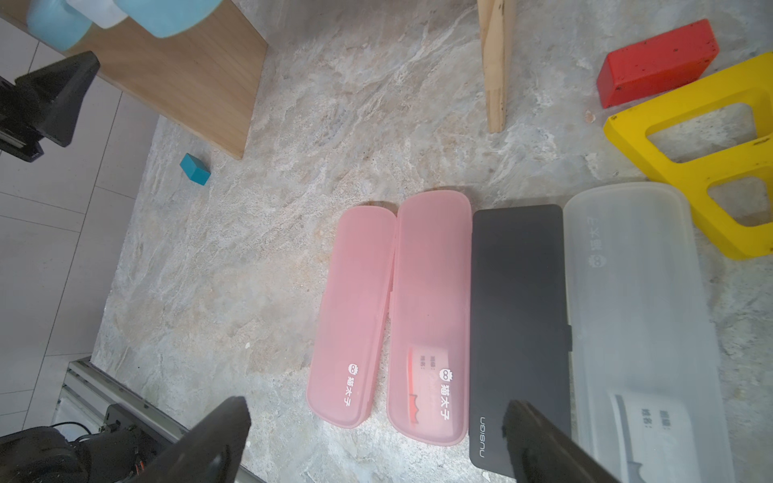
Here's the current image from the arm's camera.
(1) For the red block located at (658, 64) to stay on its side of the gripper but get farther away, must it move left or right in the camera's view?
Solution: Right
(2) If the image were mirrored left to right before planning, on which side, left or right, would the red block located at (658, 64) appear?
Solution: Left
